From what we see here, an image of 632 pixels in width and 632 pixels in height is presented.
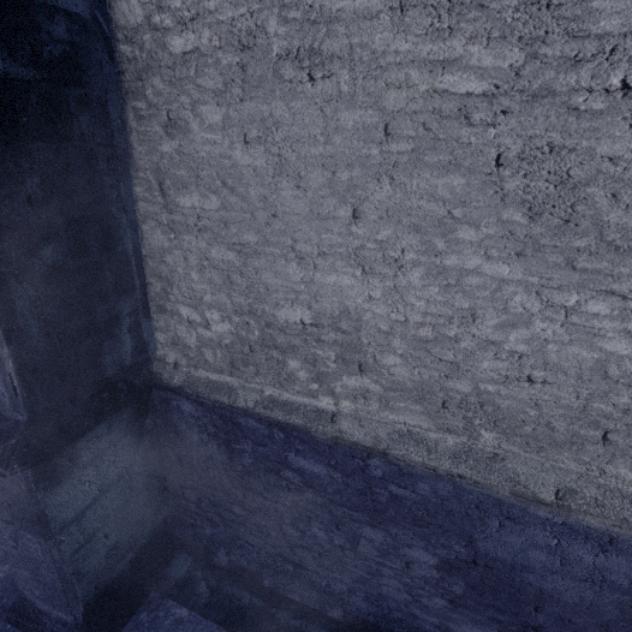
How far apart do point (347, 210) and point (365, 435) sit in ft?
5.51

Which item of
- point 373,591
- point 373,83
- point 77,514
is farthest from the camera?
point 373,591

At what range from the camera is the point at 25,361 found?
9.10 feet

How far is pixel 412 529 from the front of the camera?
119 inches

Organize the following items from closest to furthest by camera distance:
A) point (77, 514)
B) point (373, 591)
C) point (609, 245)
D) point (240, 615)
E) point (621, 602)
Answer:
point (609, 245)
point (621, 602)
point (77, 514)
point (373, 591)
point (240, 615)

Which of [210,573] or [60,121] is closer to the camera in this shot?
[60,121]

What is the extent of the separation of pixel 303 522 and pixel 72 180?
3.35 metres

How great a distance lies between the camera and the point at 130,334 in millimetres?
3529

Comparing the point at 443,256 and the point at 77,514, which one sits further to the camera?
the point at 77,514

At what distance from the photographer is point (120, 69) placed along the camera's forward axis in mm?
2858

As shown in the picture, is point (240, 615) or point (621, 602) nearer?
point (621, 602)

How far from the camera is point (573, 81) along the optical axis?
176 centimetres

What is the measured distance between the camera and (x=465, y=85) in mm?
1960

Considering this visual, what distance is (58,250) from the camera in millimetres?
2805

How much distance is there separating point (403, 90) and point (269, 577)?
14.7 feet

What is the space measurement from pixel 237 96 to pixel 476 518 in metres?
3.35

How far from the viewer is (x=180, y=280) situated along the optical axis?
11.0 feet

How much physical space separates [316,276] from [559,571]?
2.67 metres

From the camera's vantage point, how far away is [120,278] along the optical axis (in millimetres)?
3311

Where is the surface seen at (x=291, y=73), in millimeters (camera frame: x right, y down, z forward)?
(-141, -1471, 2335)

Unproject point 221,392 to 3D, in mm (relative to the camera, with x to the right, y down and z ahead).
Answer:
(-818, 672, 3468)

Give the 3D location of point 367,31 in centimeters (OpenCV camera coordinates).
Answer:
(29, -156, 208)

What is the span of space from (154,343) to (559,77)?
3.68m
